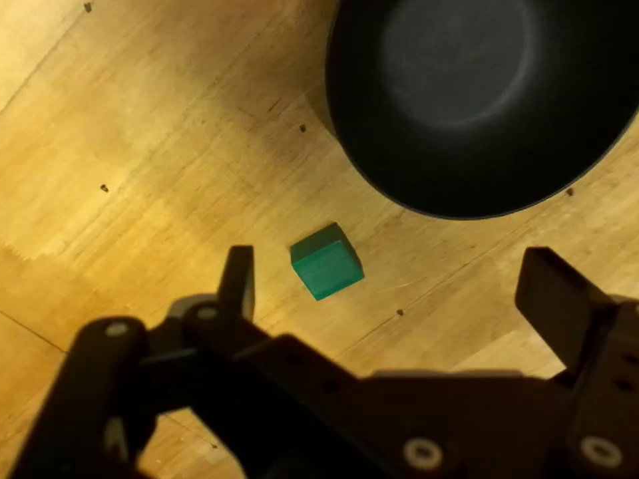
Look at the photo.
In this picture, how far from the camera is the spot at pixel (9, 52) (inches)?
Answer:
12.1 in
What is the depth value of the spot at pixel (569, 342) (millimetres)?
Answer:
135 mm
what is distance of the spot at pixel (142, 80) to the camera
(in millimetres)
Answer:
319 mm
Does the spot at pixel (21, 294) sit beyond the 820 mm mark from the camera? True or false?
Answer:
false
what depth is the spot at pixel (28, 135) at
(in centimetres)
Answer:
33.0 cm
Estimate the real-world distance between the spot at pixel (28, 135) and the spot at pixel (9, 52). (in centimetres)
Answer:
5.4 cm
